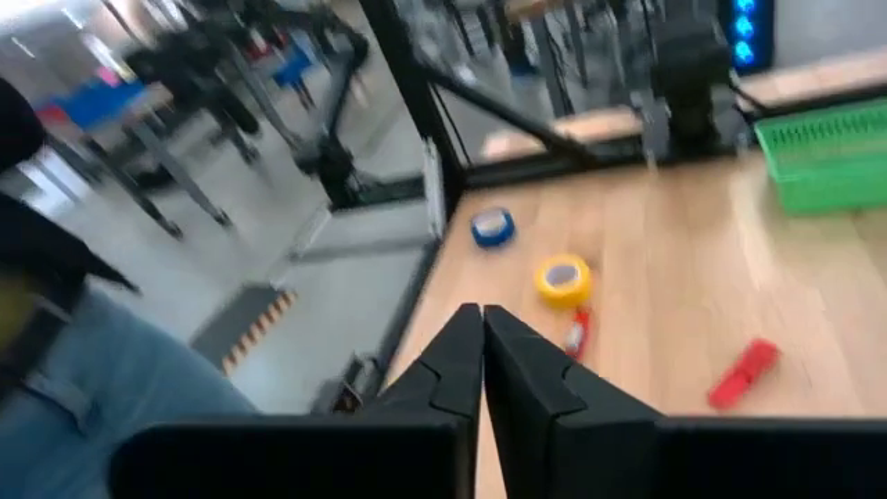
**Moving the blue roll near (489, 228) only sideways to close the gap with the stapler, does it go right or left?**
Right.

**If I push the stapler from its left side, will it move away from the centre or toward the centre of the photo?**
Away from the centre.

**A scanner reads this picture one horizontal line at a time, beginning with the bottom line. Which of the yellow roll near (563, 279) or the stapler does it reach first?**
The stapler.

